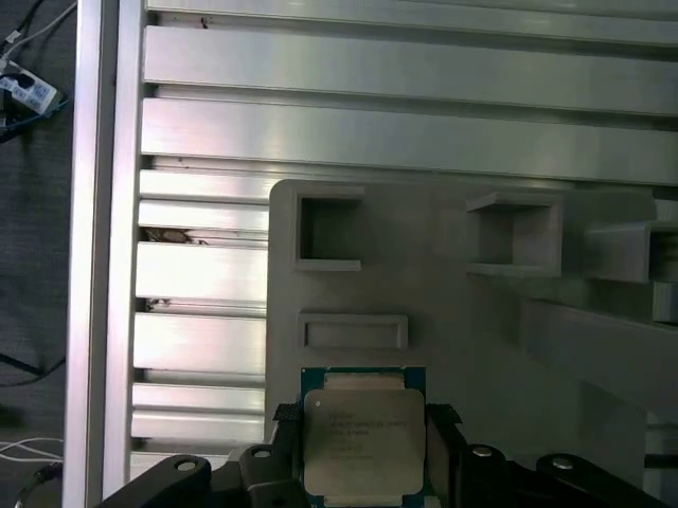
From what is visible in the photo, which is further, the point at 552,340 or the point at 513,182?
the point at 513,182

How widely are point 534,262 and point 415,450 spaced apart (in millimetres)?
115

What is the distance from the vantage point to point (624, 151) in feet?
0.778

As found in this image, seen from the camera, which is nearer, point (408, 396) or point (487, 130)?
point (408, 396)

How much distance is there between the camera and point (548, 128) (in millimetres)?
235

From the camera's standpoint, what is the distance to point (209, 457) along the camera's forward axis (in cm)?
23.2

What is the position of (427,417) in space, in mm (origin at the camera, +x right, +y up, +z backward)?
(30, -54, -142)

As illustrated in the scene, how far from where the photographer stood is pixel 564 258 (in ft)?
0.760

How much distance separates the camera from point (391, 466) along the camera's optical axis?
140 millimetres

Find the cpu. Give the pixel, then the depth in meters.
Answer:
(362, 436), 0.140 meters

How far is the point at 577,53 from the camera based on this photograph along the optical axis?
0.236 meters

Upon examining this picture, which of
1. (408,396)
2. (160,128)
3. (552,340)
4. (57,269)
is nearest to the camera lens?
(408,396)

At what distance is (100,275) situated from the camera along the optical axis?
0.756ft

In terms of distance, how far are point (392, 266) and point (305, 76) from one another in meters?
0.115

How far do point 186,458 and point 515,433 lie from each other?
19.6 centimetres

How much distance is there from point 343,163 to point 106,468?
0.710 ft

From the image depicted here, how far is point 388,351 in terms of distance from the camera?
0.744 ft

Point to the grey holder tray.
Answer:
[456, 319]

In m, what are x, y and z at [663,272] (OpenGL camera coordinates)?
(0.163, -0.007, -0.208)
